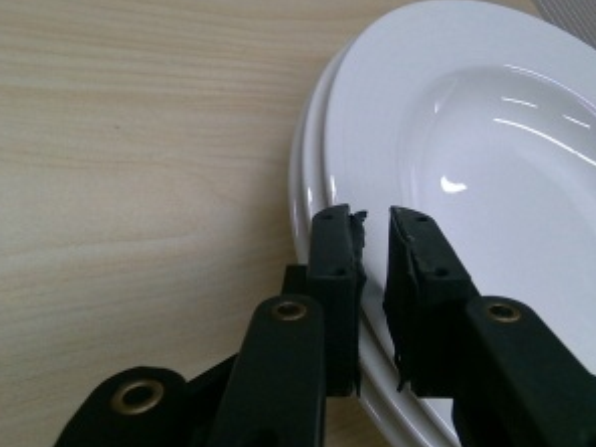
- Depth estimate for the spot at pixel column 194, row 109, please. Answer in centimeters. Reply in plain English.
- The depth of the spot at pixel column 194, row 109 is 17.8cm.
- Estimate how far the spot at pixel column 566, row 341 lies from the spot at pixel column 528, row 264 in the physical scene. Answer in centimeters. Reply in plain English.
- The real-world distance between the spot at pixel column 528, row 264 and the spot at pixel column 566, row 341 is approximately 3.4cm.
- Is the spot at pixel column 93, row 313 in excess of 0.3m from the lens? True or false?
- False
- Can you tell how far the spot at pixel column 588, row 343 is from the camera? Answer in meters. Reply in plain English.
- The range from the camera to the spot at pixel column 588, row 343 is 0.169m.
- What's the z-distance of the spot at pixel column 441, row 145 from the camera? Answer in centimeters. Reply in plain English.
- The camera sees the spot at pixel column 441, row 145 at a depth of 18.7cm.
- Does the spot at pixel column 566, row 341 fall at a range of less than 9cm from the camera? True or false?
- False
